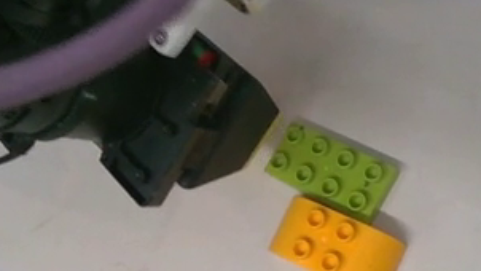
Operator: Is the green plate at pixel (332, 168) too wide to fit between the fingers when they open to 1.6 cm?
Robot: Yes.
Operator: Is the curved orange brick at pixel (338, 247) down or up from the green plate at pixel (332, 168) as it appears in the image?
Robot: Down.
Operator: Which way must the green plate at pixel (332, 168) move to be centred horizontally in the photo, right or left?
Robot: Left.
